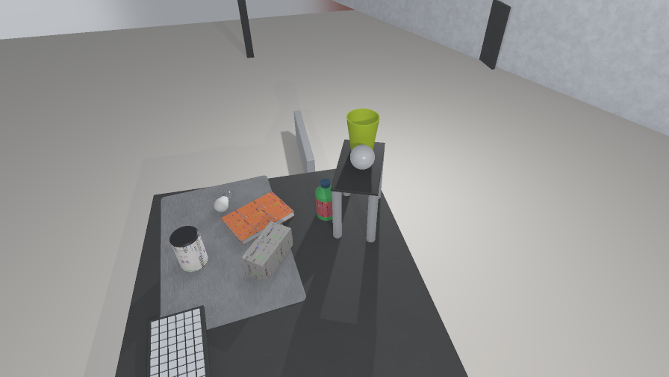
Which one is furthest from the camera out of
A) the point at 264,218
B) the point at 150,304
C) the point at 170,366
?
the point at 264,218

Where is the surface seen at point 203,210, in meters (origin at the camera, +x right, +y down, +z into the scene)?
(-0.417, 0.070, 1.228)

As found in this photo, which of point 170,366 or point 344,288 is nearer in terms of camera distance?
point 170,366

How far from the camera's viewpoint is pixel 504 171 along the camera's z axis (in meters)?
2.54

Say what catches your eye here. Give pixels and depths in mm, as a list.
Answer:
- book (257,217): 1174 mm
- cup (362,131): 1034 mm
- bottle (324,200): 1133 mm
- bulb (222,202): 1196 mm

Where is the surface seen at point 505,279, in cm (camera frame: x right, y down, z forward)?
(84.1, 44.7, 190.4)

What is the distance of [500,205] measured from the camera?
2301 mm

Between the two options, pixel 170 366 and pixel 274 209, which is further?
pixel 274 209

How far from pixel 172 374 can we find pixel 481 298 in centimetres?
145.0

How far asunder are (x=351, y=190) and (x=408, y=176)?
62.55 inches

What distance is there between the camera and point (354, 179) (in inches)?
40.35

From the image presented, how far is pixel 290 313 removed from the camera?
37.33 inches

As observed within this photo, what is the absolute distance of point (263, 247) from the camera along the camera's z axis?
3.332 feet

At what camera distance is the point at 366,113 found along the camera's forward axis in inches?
42.96

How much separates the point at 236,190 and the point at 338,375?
70.0 centimetres

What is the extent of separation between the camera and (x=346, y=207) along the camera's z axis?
1229 mm

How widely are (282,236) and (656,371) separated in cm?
164.5

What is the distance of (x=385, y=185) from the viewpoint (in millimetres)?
2453
